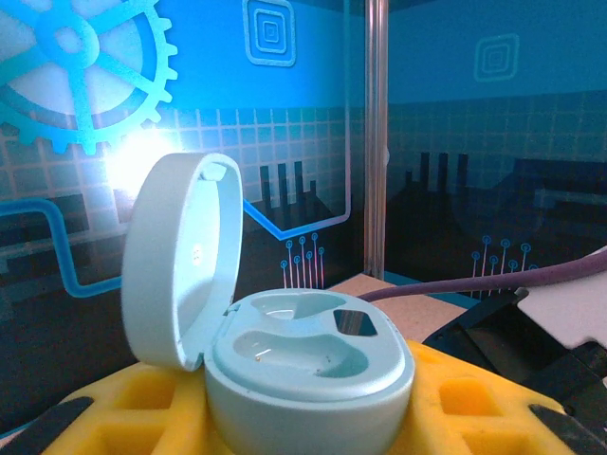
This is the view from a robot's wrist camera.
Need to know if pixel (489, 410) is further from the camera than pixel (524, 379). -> no
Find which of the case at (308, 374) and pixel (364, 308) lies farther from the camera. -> pixel (364, 308)
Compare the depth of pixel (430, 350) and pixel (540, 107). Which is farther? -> pixel (540, 107)
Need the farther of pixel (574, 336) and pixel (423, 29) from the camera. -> pixel (423, 29)
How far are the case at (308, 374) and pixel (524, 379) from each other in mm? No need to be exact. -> approximately 114mm
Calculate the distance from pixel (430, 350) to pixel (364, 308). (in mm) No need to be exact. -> approximately 18mm
